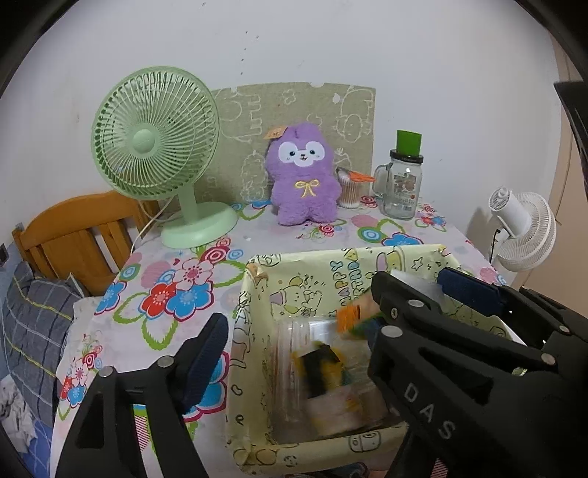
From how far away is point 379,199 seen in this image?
1.604 ft

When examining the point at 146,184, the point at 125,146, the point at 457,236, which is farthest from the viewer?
the point at 457,236

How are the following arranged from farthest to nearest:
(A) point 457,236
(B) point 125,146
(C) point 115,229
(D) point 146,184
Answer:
(C) point 115,229
(A) point 457,236
(D) point 146,184
(B) point 125,146

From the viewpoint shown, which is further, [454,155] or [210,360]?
[454,155]

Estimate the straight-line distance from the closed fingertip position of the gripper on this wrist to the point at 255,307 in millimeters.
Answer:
50

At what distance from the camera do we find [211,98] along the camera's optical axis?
0.802 feet

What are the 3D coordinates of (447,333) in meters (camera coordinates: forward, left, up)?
(0.062, -0.051, -0.026)

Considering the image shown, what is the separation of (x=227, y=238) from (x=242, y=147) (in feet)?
0.736

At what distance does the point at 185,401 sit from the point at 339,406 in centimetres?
10.9

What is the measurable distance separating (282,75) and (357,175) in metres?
0.281

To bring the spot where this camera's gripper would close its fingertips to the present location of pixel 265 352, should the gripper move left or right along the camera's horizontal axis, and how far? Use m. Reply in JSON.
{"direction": "left", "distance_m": 0.024}

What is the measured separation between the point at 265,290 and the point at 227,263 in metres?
0.170

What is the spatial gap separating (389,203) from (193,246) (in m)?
0.399

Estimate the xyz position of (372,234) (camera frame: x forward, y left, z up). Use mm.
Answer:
(401, -140, 42)

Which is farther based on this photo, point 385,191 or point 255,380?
point 385,191

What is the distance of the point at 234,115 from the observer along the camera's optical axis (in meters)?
0.417

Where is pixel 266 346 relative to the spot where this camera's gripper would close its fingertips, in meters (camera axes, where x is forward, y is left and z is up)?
(0.047, 0.025, -0.040)

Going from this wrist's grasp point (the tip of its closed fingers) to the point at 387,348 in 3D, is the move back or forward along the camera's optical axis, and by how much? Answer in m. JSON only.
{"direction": "back", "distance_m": 0.070}

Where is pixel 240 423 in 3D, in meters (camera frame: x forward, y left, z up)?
(0.087, 0.028, -0.082)

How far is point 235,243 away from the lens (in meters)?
0.393

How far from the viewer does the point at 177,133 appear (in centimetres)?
24.7

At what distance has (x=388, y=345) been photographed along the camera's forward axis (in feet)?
0.198

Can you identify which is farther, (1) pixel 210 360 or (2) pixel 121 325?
(2) pixel 121 325

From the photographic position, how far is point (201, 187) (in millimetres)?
507

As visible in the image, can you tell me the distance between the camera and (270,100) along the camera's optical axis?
40.7cm

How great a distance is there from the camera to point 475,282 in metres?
0.109

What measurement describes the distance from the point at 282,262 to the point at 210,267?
19.6 cm
